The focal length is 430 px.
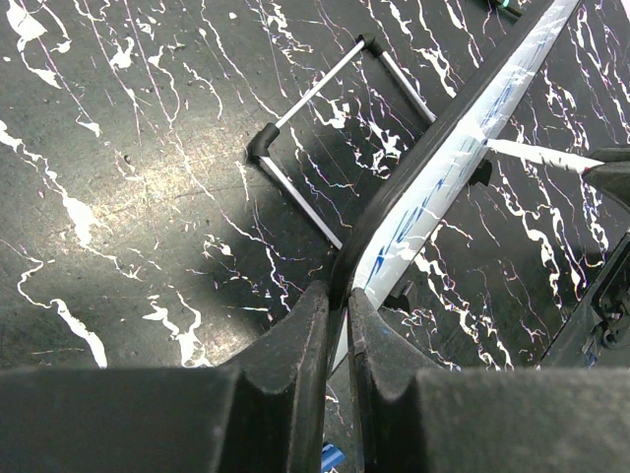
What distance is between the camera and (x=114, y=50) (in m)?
0.263

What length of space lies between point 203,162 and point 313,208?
0.276 ft

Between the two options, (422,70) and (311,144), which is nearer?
(311,144)

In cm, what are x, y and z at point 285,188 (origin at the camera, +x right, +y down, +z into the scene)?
(-2.0, -3.4, 30.7)

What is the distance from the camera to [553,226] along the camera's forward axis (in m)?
0.455

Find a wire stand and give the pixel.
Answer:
(319,86)

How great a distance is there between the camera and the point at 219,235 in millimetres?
283

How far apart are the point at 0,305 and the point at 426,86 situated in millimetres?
350

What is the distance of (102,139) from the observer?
256mm

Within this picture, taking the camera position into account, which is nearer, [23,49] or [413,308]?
[23,49]

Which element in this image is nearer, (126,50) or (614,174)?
(614,174)

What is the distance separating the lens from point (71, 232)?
0.245 m

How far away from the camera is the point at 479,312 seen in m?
0.390

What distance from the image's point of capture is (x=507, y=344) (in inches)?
15.95

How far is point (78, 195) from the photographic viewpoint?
0.248 meters

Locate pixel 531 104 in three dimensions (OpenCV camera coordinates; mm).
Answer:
(237, -144, 450)

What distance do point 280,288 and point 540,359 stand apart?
30.7 centimetres

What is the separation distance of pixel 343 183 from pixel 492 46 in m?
0.246
